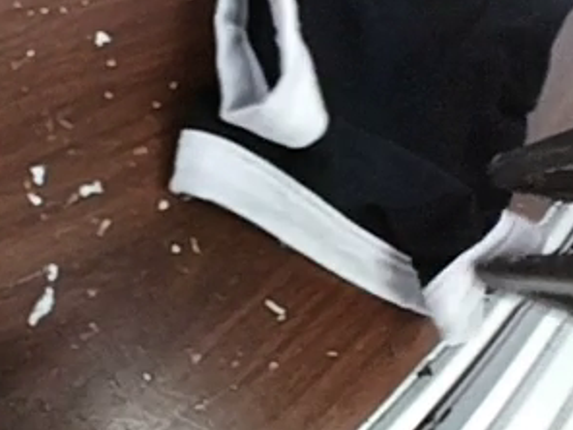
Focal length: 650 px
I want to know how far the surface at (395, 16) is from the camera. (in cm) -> Close to 22.0 cm.
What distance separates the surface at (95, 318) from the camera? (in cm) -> About 17.4 cm from the camera.
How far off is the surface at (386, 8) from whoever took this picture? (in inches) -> The depth is 8.6 in.
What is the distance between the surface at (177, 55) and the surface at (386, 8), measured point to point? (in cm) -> I'd say 7.5 cm.
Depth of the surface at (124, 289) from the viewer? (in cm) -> Estimated at 18.1 cm.
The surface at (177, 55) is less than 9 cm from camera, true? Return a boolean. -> false
